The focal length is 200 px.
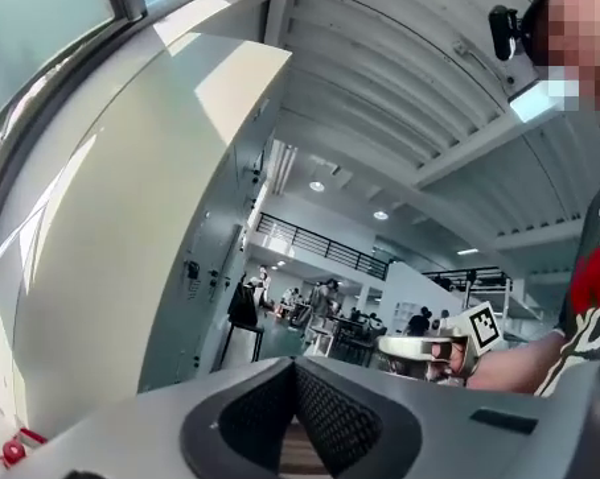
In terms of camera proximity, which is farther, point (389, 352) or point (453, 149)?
point (453, 149)

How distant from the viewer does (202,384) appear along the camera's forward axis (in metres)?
0.064

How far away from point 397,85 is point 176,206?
1957 millimetres

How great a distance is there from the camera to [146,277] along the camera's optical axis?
323 mm

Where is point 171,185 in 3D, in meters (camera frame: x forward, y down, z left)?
(0.378, -0.121, 0.272)

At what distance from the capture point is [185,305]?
0.464 metres

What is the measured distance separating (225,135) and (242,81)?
22.5cm

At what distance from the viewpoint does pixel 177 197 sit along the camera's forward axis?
1.235 feet

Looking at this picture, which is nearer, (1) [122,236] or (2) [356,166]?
(1) [122,236]

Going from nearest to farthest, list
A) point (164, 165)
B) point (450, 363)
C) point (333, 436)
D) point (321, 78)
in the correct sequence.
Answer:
point (333, 436) < point (450, 363) < point (164, 165) < point (321, 78)

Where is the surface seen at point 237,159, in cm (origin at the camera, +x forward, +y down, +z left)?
(53.1, -22.8, 17.3)

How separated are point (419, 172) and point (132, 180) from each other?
101.57 inches

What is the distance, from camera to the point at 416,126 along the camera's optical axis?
5.603 feet

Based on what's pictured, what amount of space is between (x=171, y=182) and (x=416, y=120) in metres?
2.155

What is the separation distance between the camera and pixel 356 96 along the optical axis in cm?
167.5

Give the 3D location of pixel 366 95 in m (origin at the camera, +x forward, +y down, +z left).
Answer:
(1.623, -1.337, -0.617)

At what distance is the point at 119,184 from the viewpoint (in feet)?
1.142

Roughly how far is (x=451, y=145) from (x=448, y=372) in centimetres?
231.7

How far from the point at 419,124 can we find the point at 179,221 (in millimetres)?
2208

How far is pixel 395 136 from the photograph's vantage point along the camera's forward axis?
1901 mm

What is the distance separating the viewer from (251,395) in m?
0.063

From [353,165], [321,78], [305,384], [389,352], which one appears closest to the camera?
[305,384]
